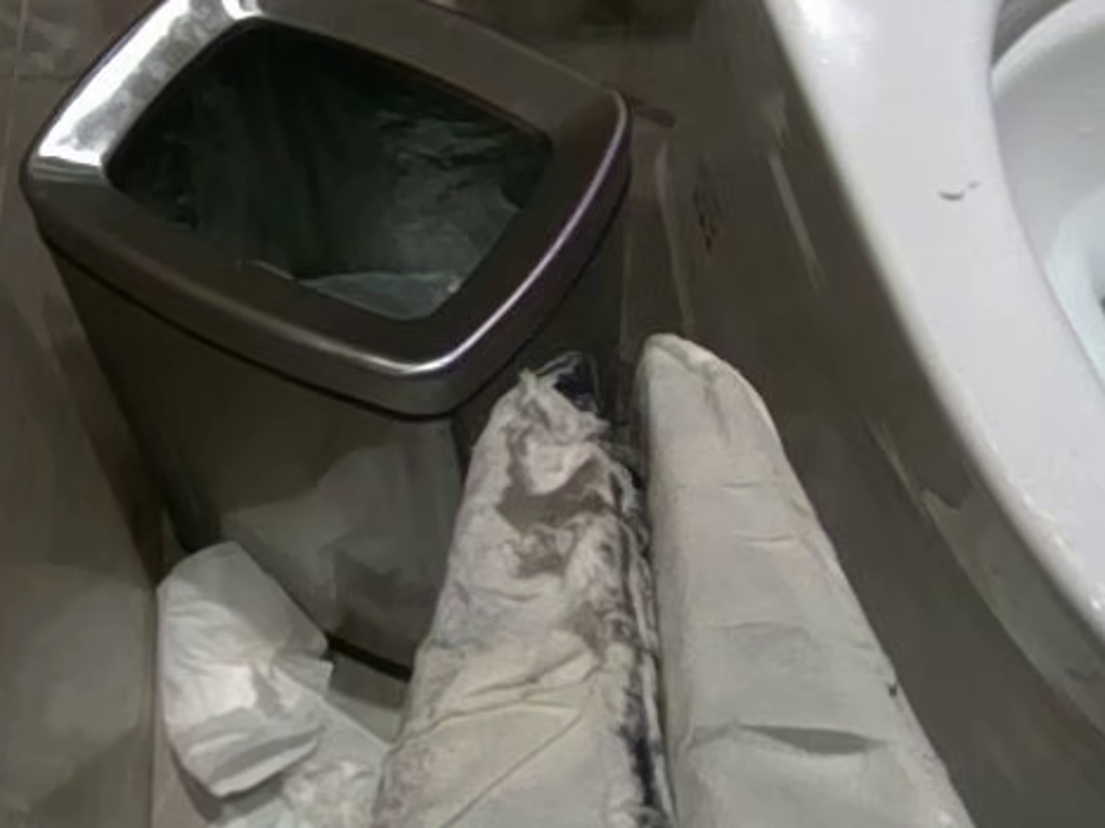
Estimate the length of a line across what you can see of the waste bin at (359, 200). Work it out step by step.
Real size: about 28.4 cm
Opposite edges: (161, 487), (481, 26)
Size in the image = sqrt((481 - 161)^2 + (487 - 26)^2) = 561 px
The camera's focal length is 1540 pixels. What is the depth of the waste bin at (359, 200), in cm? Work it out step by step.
Depth = focal length * real size / size in the image = 1540 * 28.4 / 561 = 78.0 cm
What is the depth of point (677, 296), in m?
0.869
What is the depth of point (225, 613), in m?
0.836
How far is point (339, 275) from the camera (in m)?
0.804
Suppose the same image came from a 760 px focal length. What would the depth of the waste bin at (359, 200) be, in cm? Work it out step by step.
Depth = focal length * real size / size in the image = 760 * 28.4 / 561 = 38.5 cm
